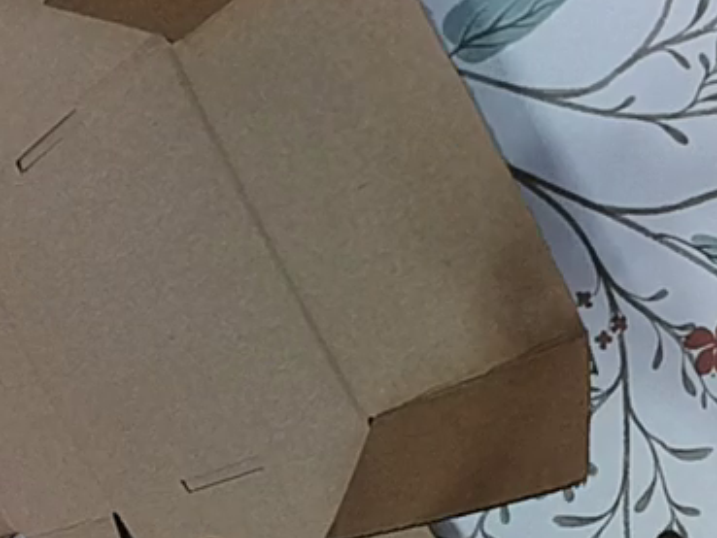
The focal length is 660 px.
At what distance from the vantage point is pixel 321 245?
15.1 centimetres

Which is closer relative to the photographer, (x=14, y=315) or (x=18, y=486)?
(x=14, y=315)

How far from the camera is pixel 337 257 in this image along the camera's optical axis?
15.1 centimetres

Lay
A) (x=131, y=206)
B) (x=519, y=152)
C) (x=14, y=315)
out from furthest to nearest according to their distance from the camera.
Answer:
1. (x=14, y=315)
2. (x=131, y=206)
3. (x=519, y=152)

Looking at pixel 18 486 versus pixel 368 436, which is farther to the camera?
pixel 18 486

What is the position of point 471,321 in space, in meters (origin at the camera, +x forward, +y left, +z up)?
(0.145, -0.025, -0.012)

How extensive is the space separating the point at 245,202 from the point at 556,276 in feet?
0.24

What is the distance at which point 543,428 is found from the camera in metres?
0.12

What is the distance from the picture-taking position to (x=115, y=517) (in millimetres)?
195

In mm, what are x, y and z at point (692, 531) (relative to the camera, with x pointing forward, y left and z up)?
(148, -85, -70)

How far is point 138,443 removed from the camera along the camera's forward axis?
18.2 centimetres

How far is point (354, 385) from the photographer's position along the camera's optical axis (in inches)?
6.20

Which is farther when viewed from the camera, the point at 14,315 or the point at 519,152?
the point at 14,315

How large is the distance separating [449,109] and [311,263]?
4.7 cm

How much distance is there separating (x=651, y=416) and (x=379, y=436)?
0.07 meters

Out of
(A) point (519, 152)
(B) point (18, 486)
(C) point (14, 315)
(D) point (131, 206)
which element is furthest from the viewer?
(B) point (18, 486)

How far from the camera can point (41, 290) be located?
18.0 cm

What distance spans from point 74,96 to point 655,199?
0.480ft

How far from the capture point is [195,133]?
15.3 cm

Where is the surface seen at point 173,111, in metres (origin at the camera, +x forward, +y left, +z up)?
(0.154, 0.045, 0.037)

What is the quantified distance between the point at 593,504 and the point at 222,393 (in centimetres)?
9.9

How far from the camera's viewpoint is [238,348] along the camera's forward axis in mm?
164

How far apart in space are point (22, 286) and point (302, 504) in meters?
0.10
